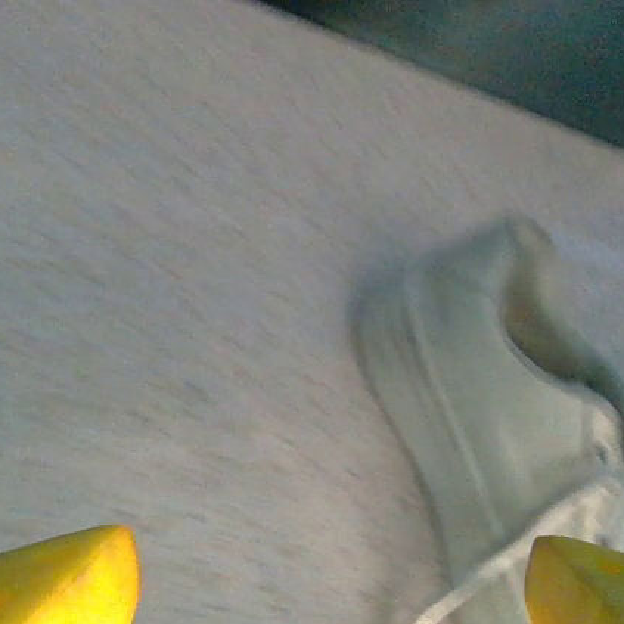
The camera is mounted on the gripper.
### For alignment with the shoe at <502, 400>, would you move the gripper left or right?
Right

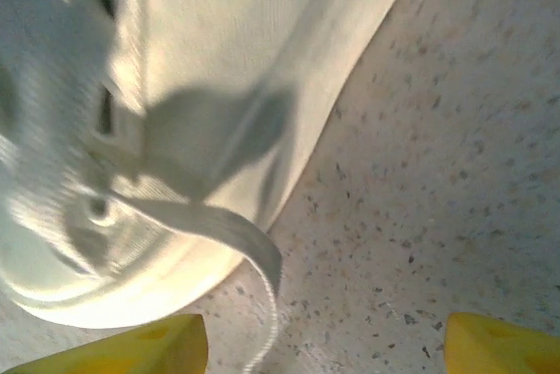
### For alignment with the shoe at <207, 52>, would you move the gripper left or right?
Left

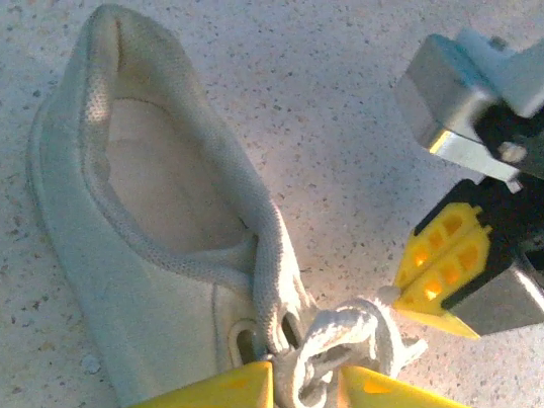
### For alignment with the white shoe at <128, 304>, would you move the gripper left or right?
Left

